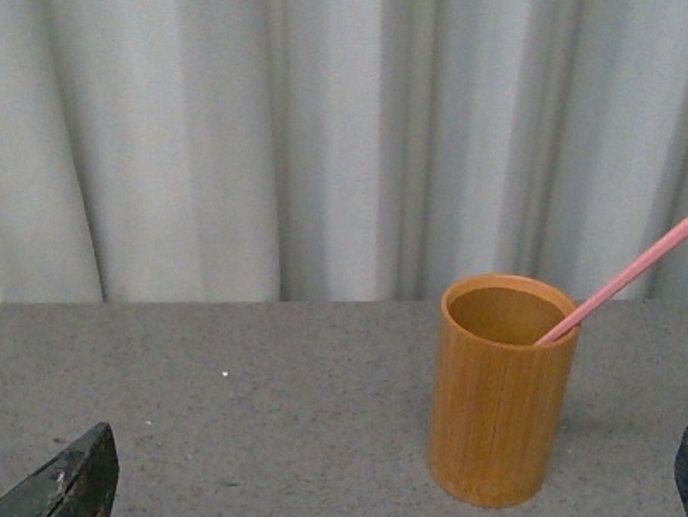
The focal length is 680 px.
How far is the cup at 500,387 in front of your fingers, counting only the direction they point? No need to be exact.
about 0.23 m
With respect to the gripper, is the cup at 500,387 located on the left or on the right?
right
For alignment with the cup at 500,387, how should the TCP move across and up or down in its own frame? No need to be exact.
right 0.09 m, then down 0.17 m
